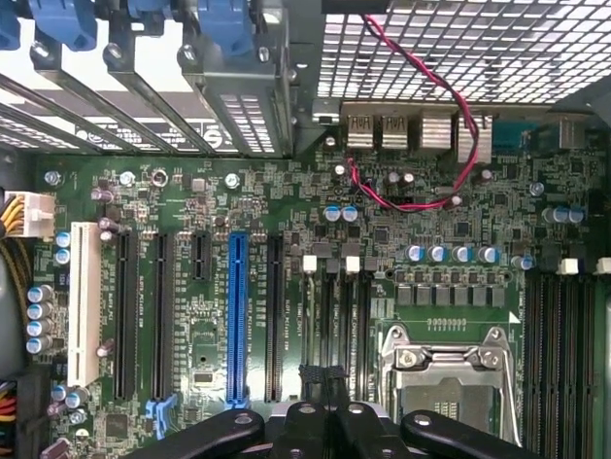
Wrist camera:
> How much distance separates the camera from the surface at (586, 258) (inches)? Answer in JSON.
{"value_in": 8.4}
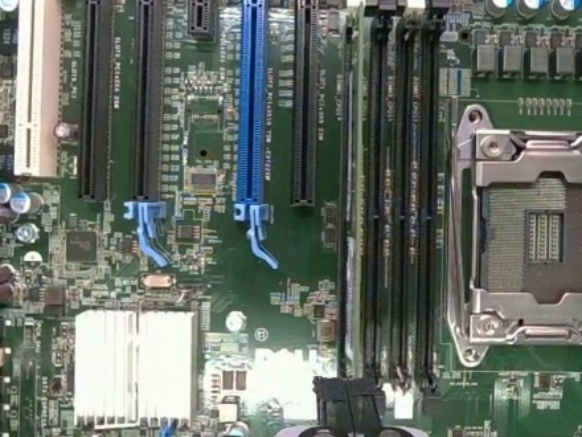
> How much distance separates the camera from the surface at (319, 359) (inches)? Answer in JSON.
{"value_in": 8.2}
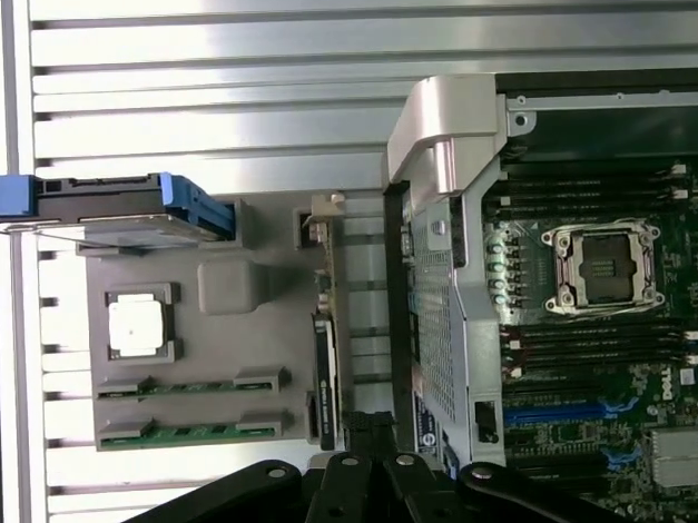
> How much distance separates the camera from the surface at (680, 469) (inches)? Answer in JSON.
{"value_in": 13.9}
